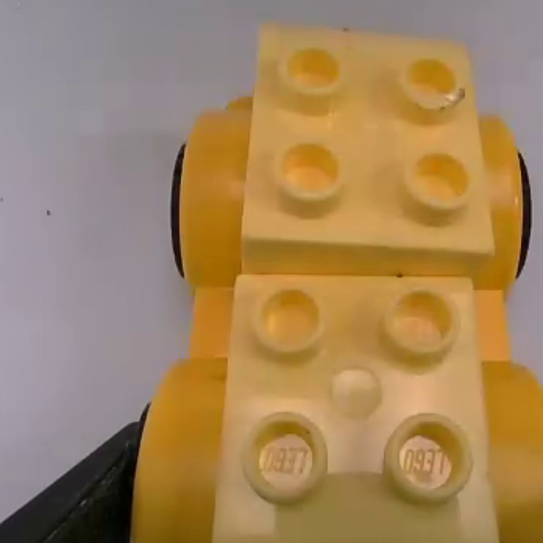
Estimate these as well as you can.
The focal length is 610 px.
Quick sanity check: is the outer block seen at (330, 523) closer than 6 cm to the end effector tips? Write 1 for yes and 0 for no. 1
